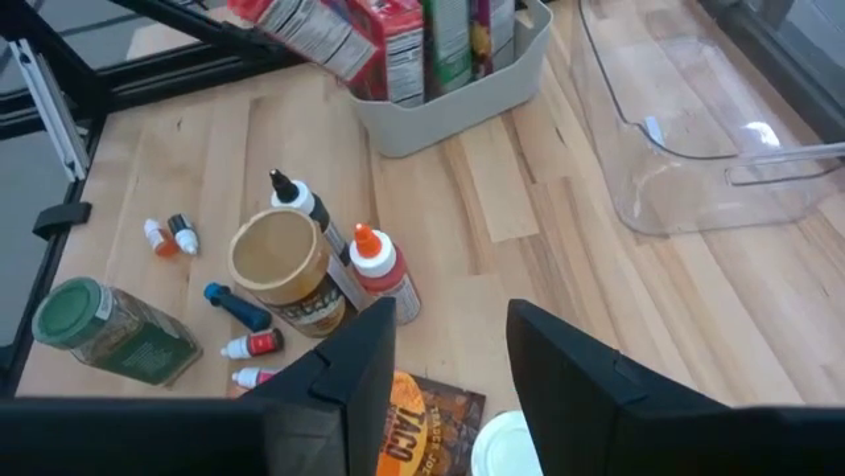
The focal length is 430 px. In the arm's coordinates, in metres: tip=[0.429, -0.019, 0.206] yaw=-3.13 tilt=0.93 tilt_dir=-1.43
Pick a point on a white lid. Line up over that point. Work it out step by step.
White lid: pixel (503, 447)
Where the gripper would land: (490, 435)
Offset right in the picture ≈ 0.008 m
Offset up in the picture ≈ -0.019 m
Picture right, in the arm's axes = (cos(yaw), sin(yaw)) = (cos(-3.13), sin(-3.13)) = (-1.000, -0.012)
Picture up, in the arm's axes = (-sin(yaw), cos(yaw)) = (0.012, -1.000)
Move = offset right · picture right + offset up · picture up = 0.008 · (-1.000, -0.012) + (-0.019) · (0.012, -1.000) = (-0.008, 0.019) m
Goal = tip + move = (0.429, -0.019) + (-0.008, 0.019) = (0.421, 0.000) m
Length of the move = √((-0.008)² + 0.019²) = 0.021 m
Lined up before moving (within 0.02 m)? 0.021 ≥ 0.02, so no
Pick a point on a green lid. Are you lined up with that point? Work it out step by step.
Green lid: pixel (67, 312)
Where the gripper would land: (490, 435)
Offset right in the picture ≈ -0.254 m
Offset up in the picture ≈ 0.062 m
Picture right, in the arm's axes = (cos(yaw), sin(yaw)) = (cos(-3.13), sin(-3.13)) = (-1.000, -0.012)
Picture up, in the arm's axes = (-sin(yaw), cos(yaw)) = (0.012, -1.000)
Move = offset right · picture right + offset up · picture up = -0.254 · (-1.000, -0.012) + 0.062 · (0.012, -1.000) = (0.255, -0.059) m
Goal = tip + move = (0.429, -0.019) + (0.255, -0.059) = (0.684, -0.078) m
Length of the move = √(0.255² + (-0.059)²) = 0.262 m
Lined up (within 0.02 m)? 0.262 ≥ 0.02, so no
